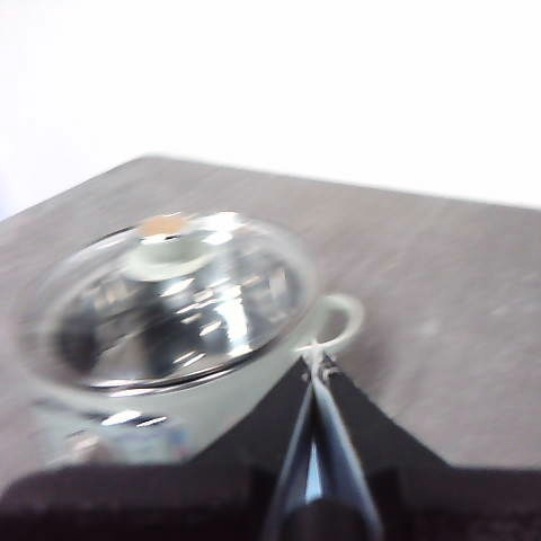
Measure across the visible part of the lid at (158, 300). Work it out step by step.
True size ~ 23.7 cm
Edges: (21, 324), (314, 275)
Apparent size = sqrt((314 - 21)**2 + (324 - 275)**2) = 297 px
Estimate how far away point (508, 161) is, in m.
0.761
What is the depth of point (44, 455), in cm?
46.1
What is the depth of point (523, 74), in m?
0.687
